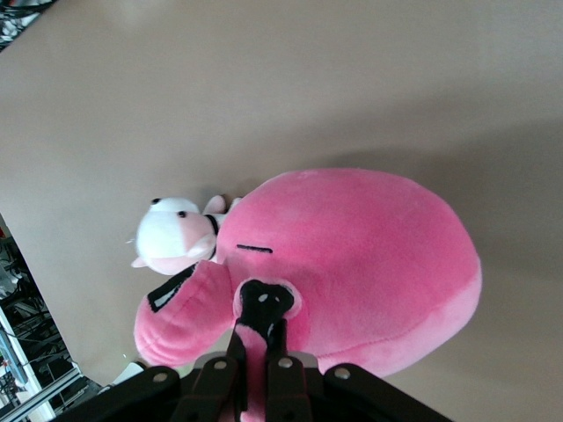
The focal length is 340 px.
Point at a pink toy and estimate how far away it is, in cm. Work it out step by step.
Location: (374, 257)
Opposite edges: (198, 264), (480, 277)
Apparent size = sqrt((480 - 198)^2 + (277 - 264)^2) = 282 px
Real size ≈ 17.7 cm
Distance from the camera = focal length * real size / apparent size = 340 * 17.7 / 282 = 21.3 cm
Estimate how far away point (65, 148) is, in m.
0.85
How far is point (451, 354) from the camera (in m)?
0.45
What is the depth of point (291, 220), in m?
0.21
